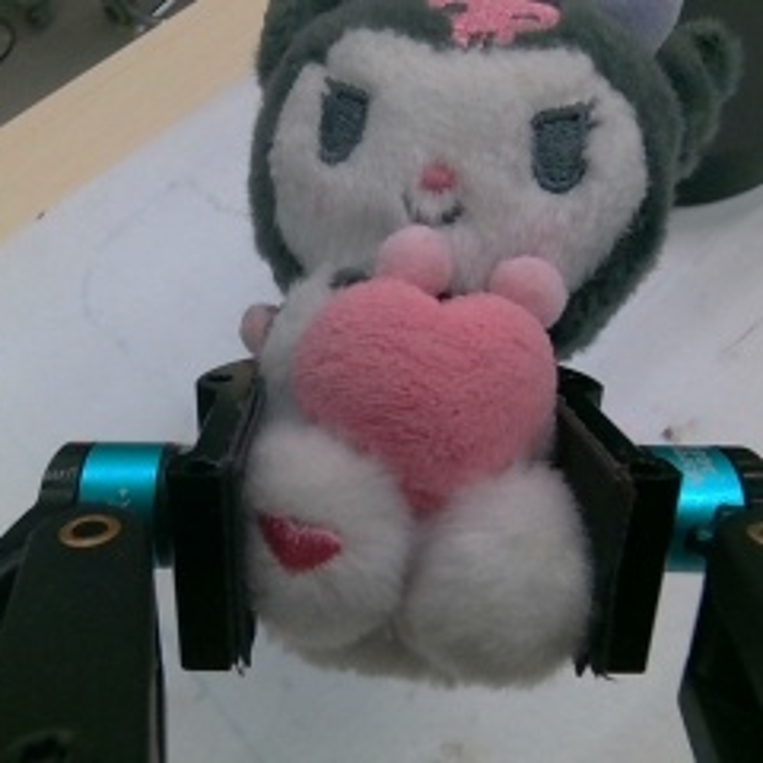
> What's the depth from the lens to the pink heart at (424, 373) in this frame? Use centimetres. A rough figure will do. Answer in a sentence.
In this image, the depth of the pink heart at (424, 373) is roughly 7 cm.
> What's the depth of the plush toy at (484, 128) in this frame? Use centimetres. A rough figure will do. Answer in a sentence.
In this image, the depth of the plush toy at (484, 128) is roughly 8 cm.
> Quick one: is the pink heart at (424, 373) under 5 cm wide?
yes
